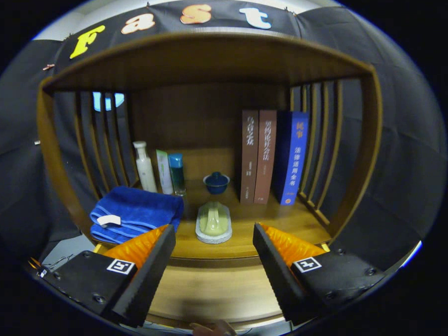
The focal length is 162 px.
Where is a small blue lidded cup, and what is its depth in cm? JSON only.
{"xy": [216, 182], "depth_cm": 44.0}
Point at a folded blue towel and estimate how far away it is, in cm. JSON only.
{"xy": [136, 212], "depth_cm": 29.1}
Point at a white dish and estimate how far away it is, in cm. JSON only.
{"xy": [213, 223], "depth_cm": 28.3}
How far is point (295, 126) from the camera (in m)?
0.309
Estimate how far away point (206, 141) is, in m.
0.511
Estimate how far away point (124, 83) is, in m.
0.299
